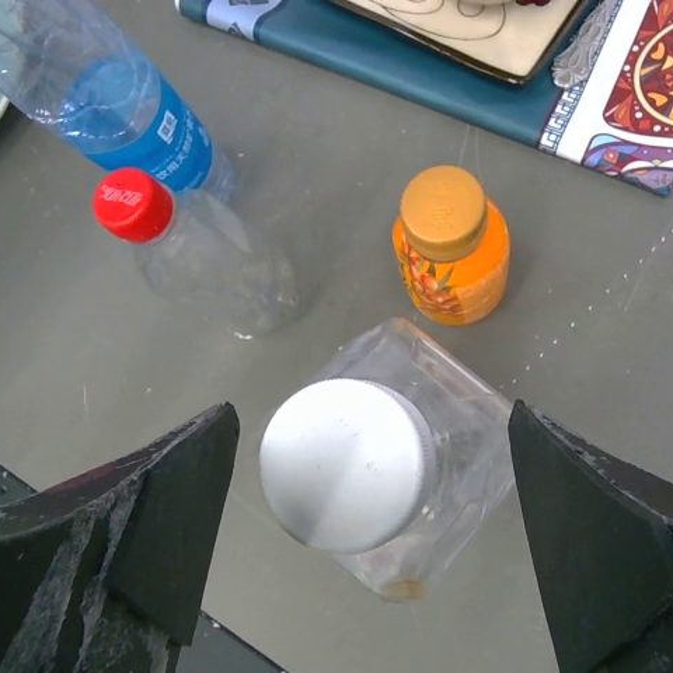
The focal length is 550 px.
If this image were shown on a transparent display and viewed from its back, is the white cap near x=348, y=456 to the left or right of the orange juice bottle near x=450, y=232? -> right
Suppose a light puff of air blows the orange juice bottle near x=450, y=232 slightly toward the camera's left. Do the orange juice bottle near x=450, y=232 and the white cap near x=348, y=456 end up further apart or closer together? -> closer together
